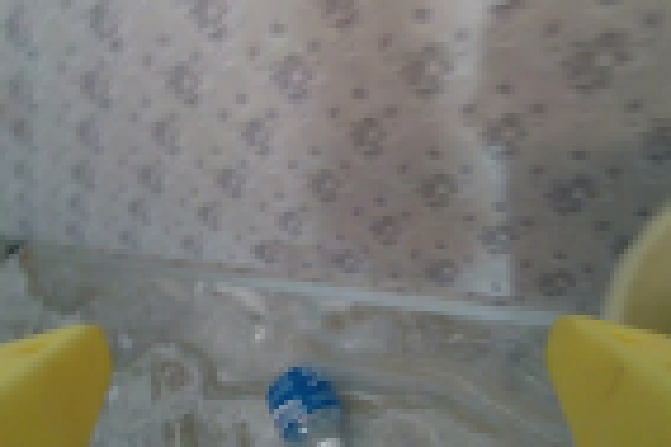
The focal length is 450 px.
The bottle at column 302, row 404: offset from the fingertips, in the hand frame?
Roughly 0.019 m to the left, 0.292 m down and 0.208 m forward.

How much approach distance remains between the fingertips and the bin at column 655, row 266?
Close to 0.094 m.

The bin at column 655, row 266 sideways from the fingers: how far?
Close to 0.151 m to the right.

